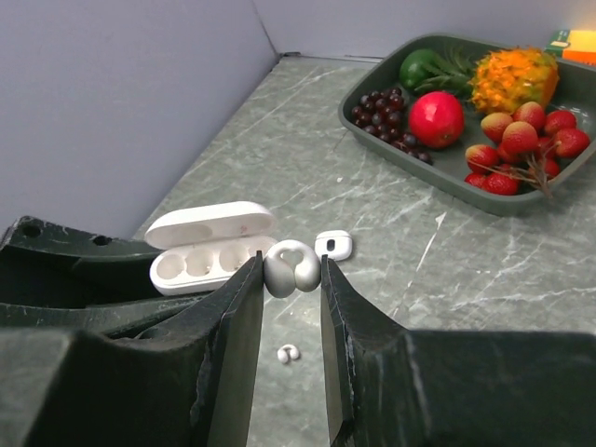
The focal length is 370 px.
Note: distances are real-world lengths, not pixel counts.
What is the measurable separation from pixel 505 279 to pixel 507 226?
75 mm

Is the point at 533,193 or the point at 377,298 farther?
the point at 377,298

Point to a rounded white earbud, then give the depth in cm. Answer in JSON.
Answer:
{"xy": [294, 268], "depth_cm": 15.0}

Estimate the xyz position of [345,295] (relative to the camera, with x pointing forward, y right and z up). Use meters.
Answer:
(0.101, 0.011, -0.020)

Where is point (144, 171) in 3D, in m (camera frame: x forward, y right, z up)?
(0.722, -0.316, 0.098)

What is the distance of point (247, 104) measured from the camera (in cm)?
81.7

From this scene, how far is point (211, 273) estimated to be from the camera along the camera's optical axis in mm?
179

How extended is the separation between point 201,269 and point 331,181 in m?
0.452

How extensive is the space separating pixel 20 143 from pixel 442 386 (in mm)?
694

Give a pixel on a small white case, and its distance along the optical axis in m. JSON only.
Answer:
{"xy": [333, 243], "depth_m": 0.523}

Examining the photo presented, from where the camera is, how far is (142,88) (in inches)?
26.39

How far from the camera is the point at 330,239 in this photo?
0.523 meters

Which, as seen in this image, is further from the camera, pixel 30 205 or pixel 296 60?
pixel 296 60

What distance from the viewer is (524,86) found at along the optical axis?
1.583ft

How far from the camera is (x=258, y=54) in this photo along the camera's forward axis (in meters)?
0.865

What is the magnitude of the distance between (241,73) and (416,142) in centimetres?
48.2

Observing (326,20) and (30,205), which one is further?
(326,20)

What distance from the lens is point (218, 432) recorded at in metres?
0.076

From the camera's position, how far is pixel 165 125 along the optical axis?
2.392 feet
